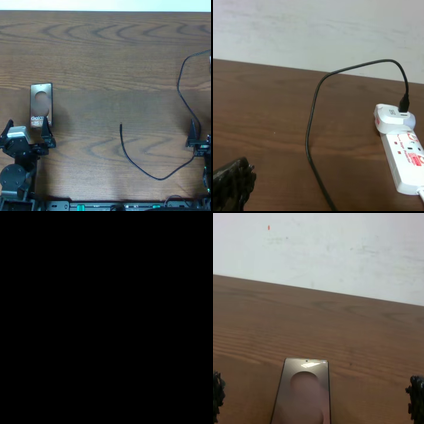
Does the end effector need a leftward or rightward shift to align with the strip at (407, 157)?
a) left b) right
b) right
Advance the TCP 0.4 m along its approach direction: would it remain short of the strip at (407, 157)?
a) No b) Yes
a) No
